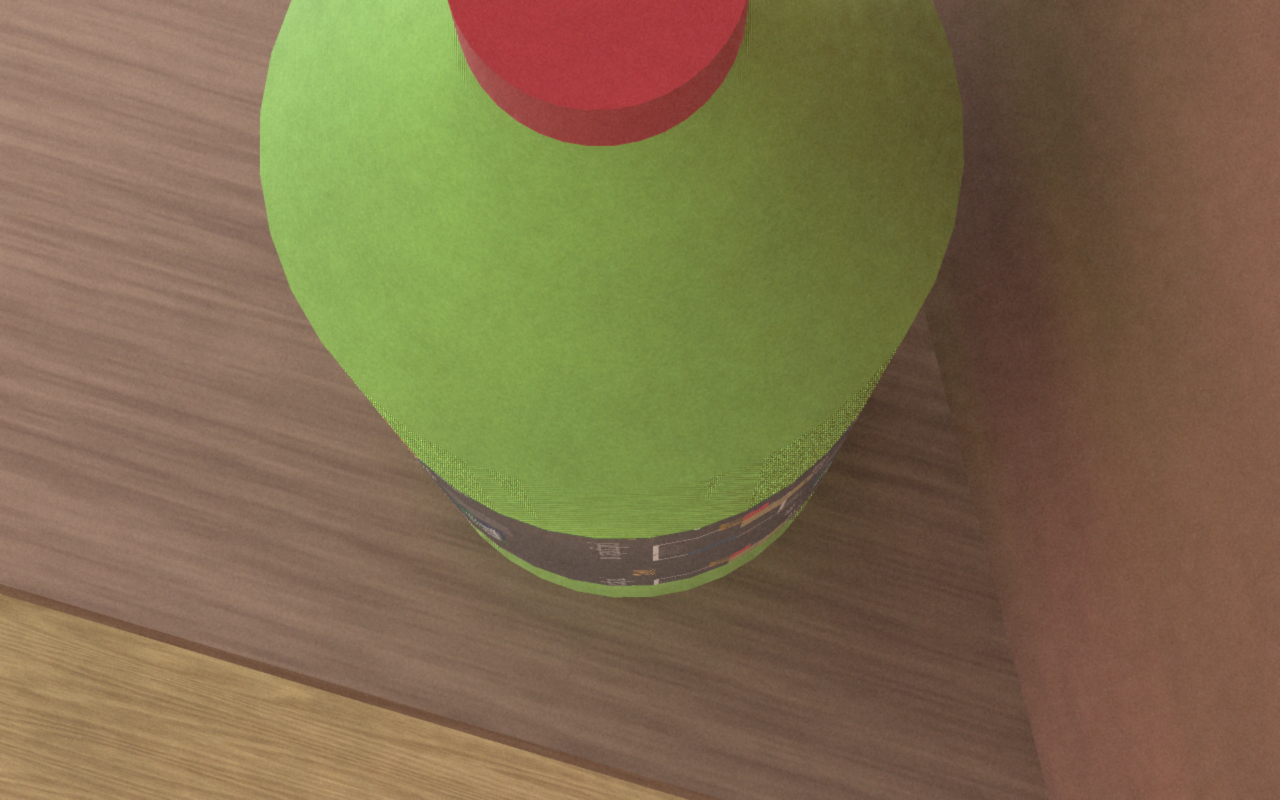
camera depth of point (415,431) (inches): 13.3
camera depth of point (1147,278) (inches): 14.0
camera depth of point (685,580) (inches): 21.1
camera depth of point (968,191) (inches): 19.0
